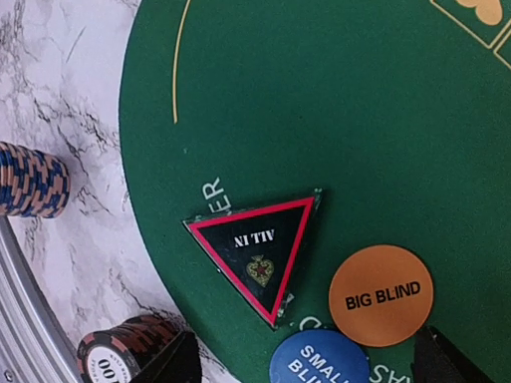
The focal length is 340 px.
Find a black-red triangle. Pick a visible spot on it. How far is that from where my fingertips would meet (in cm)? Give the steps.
Where the fingertips would meet: at (308, 350), depth ≈ 9.4 cm
Black-red triangle: at (254, 244), depth ≈ 15.0 cm
Forward = object depth − fingertip depth = 15.0 − 9.4 = 5.6 cm
Right of the fingertips ≈ -2.4 cm
Down from the fingertips ≈ -2.1 cm
Straight-line distance = √(forward² + right² + down²) = √(5.6² + (-2.4)² + (-2.1)²) = 6.4 cm
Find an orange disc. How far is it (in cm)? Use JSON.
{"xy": [383, 289], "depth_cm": 14.9}
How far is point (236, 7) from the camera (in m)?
0.18
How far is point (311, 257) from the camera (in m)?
0.16
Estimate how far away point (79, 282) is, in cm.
17.0
